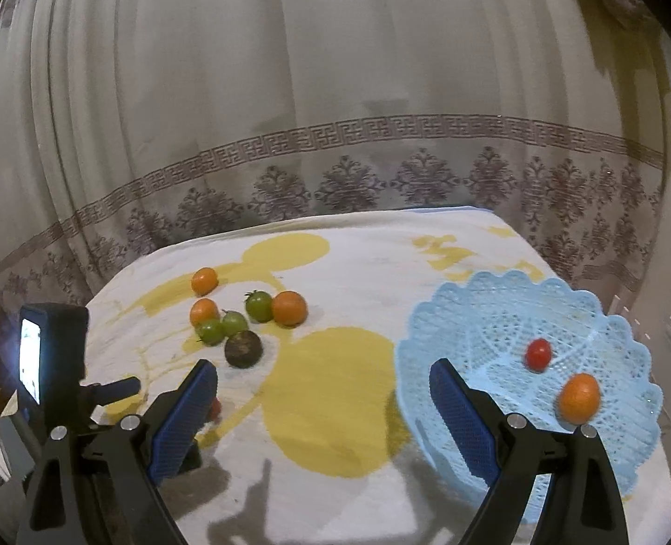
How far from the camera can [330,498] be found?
147mm

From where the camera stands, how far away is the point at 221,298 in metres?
0.373

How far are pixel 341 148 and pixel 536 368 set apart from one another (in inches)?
19.19

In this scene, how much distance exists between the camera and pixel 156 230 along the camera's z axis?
618 millimetres

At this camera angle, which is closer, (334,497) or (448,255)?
(334,497)

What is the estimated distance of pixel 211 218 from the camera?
613mm

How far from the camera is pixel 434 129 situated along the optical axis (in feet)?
1.611

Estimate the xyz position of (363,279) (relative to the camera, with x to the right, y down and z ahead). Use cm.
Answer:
(3.5, 0.9, 35.7)

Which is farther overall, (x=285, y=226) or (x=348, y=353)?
(x=285, y=226)

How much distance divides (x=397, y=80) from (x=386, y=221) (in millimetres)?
282

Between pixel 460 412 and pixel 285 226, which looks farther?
pixel 285 226

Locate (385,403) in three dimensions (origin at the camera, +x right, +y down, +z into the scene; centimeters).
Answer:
(4.0, 10.3, 20.8)

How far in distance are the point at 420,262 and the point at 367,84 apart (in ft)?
1.178

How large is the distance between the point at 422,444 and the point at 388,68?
1.870 ft

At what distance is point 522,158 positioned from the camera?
1.469 ft

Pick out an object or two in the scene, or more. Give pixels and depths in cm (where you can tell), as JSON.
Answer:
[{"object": "blue basket", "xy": [487, 306], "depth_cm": 22.7}, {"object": "red tomato", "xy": [538, 353], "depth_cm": 18.5}, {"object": "orange fruit", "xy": [580, 397]}]

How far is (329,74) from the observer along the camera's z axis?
44.5cm

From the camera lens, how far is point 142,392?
0.239m
